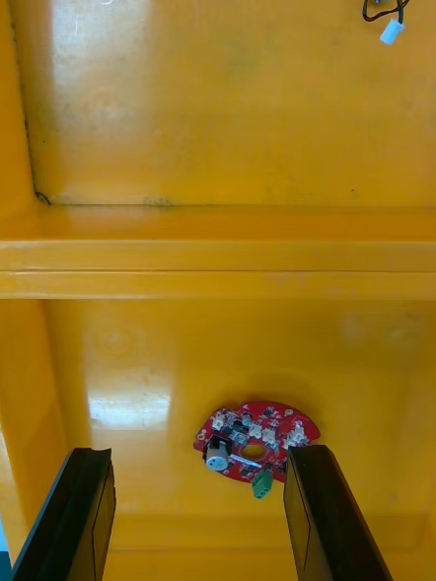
<question>Give the pixel coordinates of a round red circuit board.</question>
<answer>(x=256, y=438)</answer>
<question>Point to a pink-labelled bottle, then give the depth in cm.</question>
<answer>This photo doesn't show any pink-labelled bottle.</answer>
<question>Locate a yellow bin and estimate the distance from the camera (cm).</question>
<answer>(x=125, y=367), 27.4 centimeters</answer>
